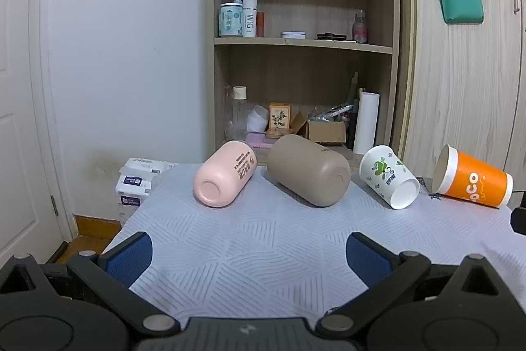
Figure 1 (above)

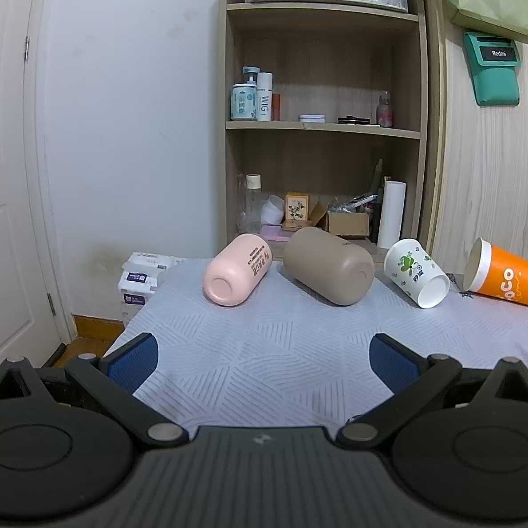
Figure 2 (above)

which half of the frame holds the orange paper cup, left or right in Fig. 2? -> right
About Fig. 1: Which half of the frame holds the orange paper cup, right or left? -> right
